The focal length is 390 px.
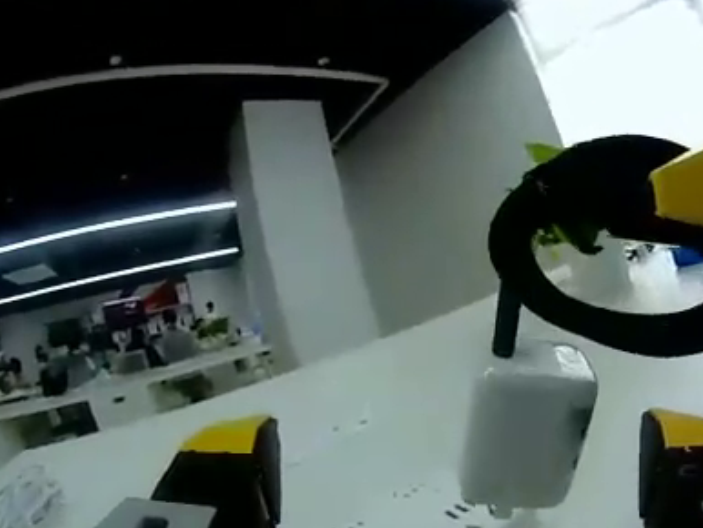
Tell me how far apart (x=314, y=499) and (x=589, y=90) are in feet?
8.01

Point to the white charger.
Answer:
[527, 421]

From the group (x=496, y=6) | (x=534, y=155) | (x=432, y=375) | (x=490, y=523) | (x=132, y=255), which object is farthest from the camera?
(x=132, y=255)

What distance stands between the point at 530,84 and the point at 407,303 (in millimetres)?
2167

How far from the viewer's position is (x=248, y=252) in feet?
9.93

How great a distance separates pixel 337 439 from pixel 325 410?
136mm

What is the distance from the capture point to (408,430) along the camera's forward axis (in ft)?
1.20

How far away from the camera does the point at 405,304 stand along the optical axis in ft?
11.59

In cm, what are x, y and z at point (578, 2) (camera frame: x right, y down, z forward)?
(131.0, -166.0, 168.8)

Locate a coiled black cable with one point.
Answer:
(614, 272)

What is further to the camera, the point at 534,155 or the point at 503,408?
the point at 534,155

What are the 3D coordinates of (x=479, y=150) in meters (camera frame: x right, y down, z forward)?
(0.882, -0.805, 2.520)

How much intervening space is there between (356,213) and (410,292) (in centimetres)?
102.6

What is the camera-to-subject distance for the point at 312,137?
2964 millimetres

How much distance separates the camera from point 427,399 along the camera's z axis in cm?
44.5

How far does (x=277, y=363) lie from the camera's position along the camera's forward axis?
2968 mm

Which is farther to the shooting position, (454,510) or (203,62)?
(203,62)

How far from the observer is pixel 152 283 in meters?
5.18

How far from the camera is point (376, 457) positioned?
1.058 feet
